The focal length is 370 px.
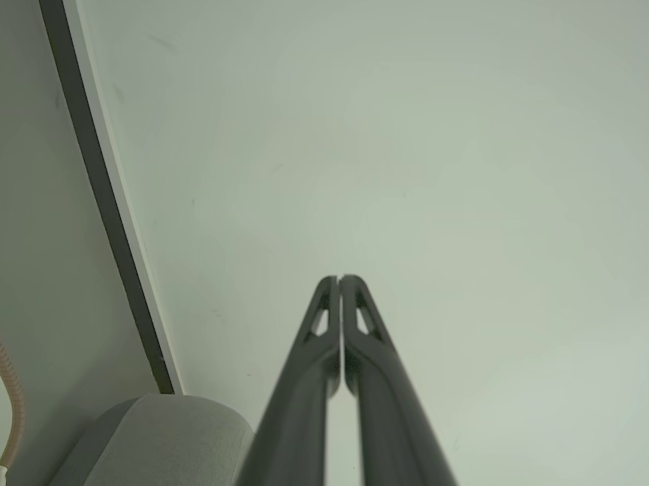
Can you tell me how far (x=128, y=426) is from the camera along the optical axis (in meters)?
0.645

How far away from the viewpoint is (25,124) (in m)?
0.576

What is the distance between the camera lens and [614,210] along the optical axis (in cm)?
70.4

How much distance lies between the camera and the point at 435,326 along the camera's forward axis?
857 mm

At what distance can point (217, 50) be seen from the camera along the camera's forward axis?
617mm

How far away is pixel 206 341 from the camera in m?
0.913

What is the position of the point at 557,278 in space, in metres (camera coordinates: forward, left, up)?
(0.779, -0.513, -0.078)

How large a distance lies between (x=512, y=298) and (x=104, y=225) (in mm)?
903

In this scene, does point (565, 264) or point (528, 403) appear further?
point (528, 403)

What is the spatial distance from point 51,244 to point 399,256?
0.651m

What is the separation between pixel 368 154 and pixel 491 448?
96.5 centimetres

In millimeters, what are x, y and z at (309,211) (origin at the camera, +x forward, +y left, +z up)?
(740, 27, 63)

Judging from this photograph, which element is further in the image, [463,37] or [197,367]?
[197,367]

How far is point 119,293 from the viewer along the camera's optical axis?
0.823m

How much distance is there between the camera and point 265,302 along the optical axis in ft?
2.786

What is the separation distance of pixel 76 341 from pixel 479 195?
83.0 cm

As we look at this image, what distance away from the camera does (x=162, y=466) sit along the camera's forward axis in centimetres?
58.0

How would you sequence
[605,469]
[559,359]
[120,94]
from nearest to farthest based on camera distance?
[120,94], [559,359], [605,469]

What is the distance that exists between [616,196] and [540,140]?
0.204 m

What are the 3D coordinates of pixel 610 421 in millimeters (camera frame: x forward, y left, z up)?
(972, -813, -506)

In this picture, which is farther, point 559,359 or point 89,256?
point 559,359

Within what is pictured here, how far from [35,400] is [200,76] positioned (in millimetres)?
618

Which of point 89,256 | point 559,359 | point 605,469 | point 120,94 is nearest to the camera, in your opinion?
point 120,94
